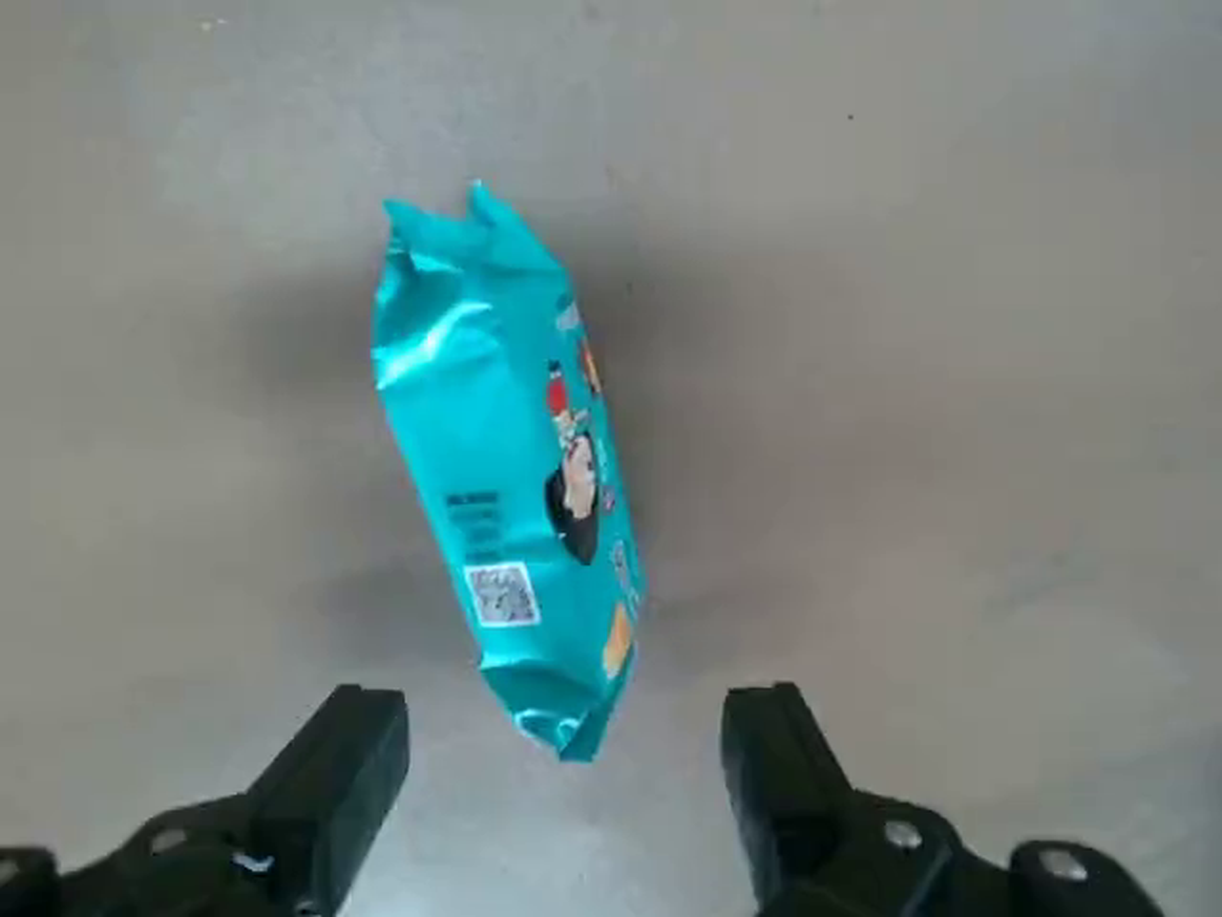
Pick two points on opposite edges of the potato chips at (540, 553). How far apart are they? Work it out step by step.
True span ≈ 12.2 cm
Edge pixels: (436, 214), (599, 745)
Span in the image = sqrt((599 - 436)^2 + (745 - 214)^2) = 555 px
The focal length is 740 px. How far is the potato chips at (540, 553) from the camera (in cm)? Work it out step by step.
Distance = focal length * true span / span in the image = 740 * 12.2 / 555 = 16.3 cm
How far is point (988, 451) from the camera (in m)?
0.221
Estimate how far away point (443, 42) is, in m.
0.166
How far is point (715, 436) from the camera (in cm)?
20.6
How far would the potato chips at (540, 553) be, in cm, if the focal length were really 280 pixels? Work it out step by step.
Distance = focal length * true span / span in the image = 280 * 12.2 / 555 = 6.2 cm
